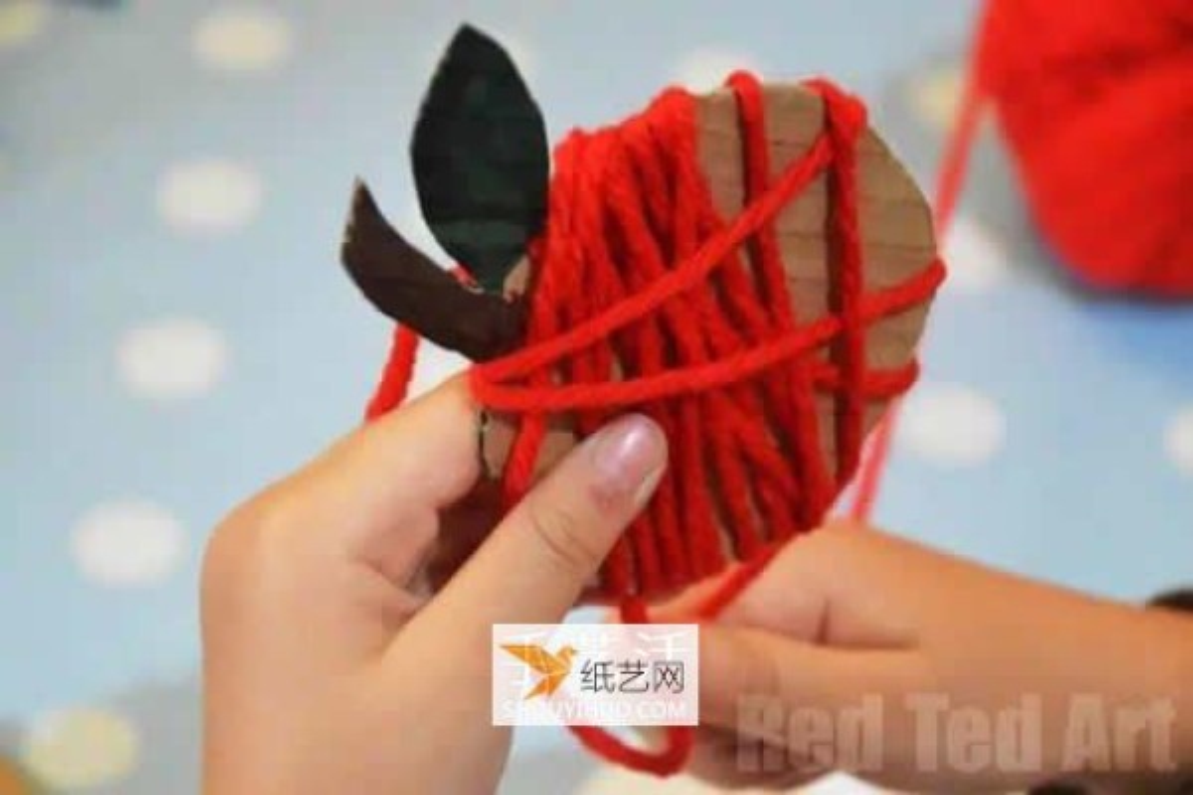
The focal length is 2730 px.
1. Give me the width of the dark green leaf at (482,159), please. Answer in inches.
0.8
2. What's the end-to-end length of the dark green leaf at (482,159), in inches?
1.6
